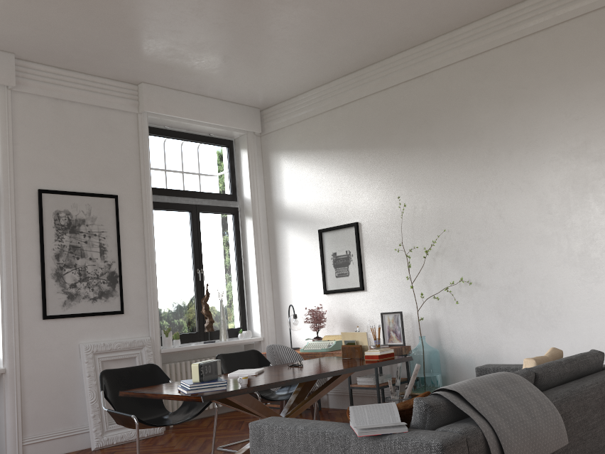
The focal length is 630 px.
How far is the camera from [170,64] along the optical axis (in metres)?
6.92

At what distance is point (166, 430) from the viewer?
276 inches

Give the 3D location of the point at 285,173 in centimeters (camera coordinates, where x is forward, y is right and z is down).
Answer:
(841, -23, -71)

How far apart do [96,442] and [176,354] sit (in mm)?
1682

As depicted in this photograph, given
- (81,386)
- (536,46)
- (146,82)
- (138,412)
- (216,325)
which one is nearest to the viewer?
(138,412)

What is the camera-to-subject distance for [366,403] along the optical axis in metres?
7.29

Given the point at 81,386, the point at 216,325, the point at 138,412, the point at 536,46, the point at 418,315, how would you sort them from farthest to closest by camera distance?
the point at 216,325
the point at 418,315
the point at 81,386
the point at 536,46
the point at 138,412

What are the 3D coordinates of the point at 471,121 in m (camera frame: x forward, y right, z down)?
(6.48, 1.73, -1.08)

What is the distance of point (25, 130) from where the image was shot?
6.43 metres

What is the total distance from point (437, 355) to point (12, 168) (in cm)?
465

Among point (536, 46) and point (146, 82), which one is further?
point (146, 82)

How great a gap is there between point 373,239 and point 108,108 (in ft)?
11.0

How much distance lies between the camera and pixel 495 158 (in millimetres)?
6280

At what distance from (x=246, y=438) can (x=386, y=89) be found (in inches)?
162

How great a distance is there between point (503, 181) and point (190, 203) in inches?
153

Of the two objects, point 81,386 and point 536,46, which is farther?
point 81,386

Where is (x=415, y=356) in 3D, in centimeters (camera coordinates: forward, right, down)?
(634, 114, 131)

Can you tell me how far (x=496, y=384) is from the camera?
3218 mm

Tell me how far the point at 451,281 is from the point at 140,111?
4.03 m

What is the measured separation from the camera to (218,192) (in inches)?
333

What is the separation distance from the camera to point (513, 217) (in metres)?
6.12

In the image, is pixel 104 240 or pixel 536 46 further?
pixel 104 240

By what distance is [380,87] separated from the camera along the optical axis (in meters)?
7.30
